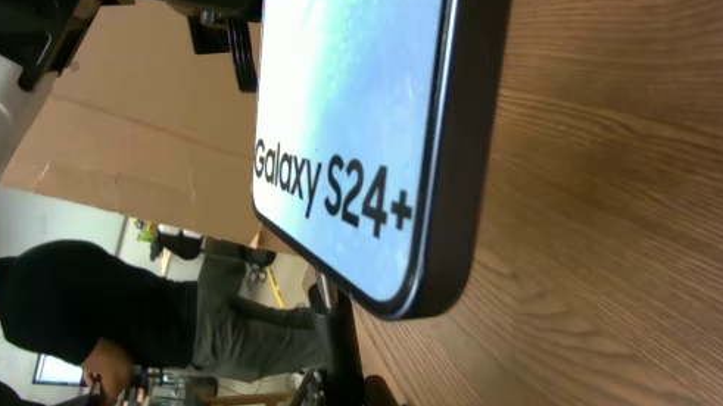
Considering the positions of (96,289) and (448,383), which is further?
(96,289)

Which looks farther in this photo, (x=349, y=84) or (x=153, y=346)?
(x=153, y=346)

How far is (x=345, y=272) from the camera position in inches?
2.55

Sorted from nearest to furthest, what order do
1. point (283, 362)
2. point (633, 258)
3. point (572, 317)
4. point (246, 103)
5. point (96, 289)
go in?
1. point (633, 258)
2. point (572, 317)
3. point (246, 103)
4. point (96, 289)
5. point (283, 362)

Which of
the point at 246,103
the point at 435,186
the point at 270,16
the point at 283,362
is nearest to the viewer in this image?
the point at 435,186

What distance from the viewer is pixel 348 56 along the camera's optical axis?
0.218 feet

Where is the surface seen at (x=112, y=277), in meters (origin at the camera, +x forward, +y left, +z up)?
(1.406, 0.743, -0.222)

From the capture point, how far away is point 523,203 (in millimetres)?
463

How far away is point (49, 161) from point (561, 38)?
0.675m

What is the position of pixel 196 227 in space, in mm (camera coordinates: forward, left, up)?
(771, 268, -40)

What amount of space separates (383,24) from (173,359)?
1.584 m

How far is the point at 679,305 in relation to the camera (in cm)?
31.7

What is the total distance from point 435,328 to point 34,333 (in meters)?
1.195

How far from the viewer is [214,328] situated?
148.5 cm

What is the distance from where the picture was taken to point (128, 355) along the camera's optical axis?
134.3 cm

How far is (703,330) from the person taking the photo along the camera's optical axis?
0.983 feet

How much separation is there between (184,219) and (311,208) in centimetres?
73.7

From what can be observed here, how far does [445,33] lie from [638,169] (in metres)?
0.381

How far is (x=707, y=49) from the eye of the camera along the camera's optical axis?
0.348 m

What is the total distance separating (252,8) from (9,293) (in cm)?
147.3

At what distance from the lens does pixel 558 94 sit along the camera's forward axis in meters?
0.460

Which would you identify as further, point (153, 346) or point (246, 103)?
point (153, 346)

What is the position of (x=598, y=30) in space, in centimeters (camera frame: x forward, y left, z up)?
(44.0, -21.6, 15.7)
